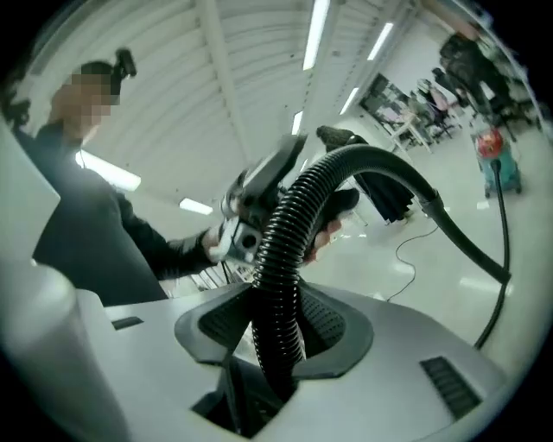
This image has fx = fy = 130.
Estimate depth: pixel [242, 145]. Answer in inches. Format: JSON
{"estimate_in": 103.2}
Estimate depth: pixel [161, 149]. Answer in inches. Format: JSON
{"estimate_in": 57.3}
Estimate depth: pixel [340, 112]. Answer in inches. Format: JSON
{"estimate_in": 146.3}
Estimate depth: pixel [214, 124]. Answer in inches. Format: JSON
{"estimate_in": 71.9}
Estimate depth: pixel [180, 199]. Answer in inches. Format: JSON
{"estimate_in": 100.4}
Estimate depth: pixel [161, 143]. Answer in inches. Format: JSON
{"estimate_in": 54.5}
